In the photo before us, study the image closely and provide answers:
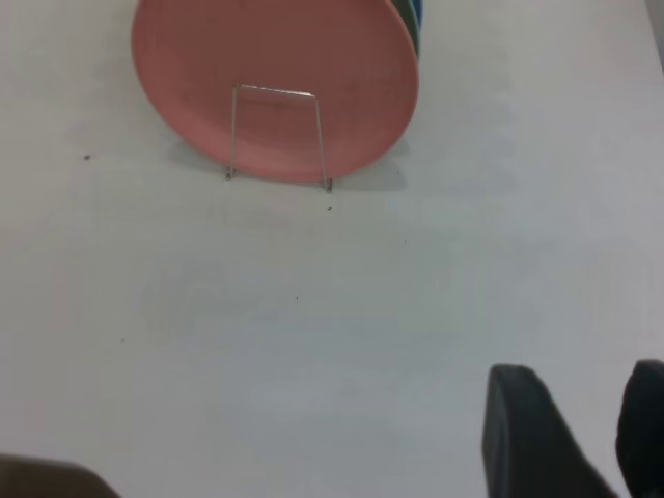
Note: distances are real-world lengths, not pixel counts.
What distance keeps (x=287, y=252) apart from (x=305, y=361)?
0.301ft

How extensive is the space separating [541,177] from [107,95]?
0.389 metres

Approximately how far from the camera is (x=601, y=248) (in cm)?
51.0

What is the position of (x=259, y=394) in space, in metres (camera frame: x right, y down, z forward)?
(-0.046, 0.097, 0.434)

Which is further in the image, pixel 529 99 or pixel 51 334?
pixel 529 99

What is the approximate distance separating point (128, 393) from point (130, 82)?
29.7 centimetres

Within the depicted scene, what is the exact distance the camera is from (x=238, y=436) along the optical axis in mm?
419

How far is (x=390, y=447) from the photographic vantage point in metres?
0.419

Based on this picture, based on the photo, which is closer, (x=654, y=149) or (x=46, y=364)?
(x=46, y=364)

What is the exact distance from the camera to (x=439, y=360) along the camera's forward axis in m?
0.453

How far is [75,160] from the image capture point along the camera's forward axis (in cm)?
53.2

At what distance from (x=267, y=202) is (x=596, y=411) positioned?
29.0 centimetres

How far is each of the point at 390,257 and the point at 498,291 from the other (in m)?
0.086

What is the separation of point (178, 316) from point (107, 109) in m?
0.219

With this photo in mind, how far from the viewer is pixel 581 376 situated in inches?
17.80

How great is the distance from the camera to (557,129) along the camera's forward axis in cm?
57.5

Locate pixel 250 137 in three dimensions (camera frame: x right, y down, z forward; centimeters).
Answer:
(-6.3, -9.7, 52.5)

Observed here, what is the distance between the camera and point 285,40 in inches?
18.29

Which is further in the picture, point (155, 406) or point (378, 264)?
point (378, 264)

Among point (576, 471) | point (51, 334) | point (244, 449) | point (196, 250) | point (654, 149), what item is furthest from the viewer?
point (654, 149)

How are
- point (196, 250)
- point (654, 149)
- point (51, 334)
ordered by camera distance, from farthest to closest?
point (654, 149)
point (196, 250)
point (51, 334)

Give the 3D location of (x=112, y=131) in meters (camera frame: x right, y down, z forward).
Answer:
(-0.185, -0.107, 0.550)

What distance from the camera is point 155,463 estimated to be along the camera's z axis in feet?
1.337
